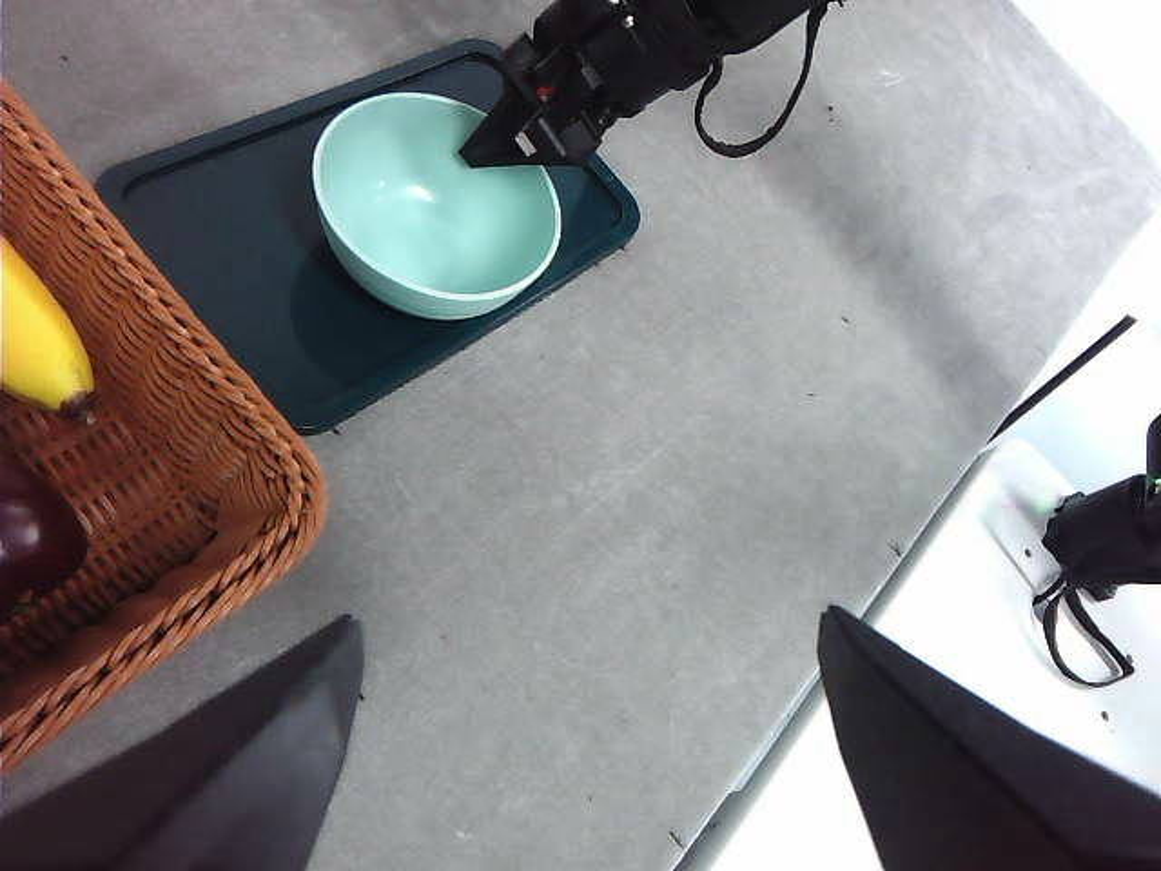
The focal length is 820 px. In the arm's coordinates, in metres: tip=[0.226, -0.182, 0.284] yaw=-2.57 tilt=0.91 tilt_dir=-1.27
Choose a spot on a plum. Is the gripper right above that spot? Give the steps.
Plum: at (28, 536)
Spot straight below the gripper: (393, 803)
Offset right in the picture ≈ -0.140 m
Offset up in the picture ≈ 0.075 m
Picture right, in the arm's axes = (cos(yaw), sin(yaw)) = (cos(-2.57), sin(-2.57)) = (-0.841, -0.541)
Picture up, in the arm's axes = (-sin(yaw), cos(yaw)) = (0.541, -0.841)
Move = offset right × picture right + offset up × picture up = -0.140 × (-0.841, -0.541) + 0.075 × (0.541, -0.841) = (0.158, 0.013) m
Goal = tip + move = (0.226, -0.182) + (0.158, 0.013) = (0.384, -0.169) m
Distance to move = √(0.158² + 0.013²) = 0.159 m
Lined up (within 0.02 m)? 0.159 ≥ 0.02, so no
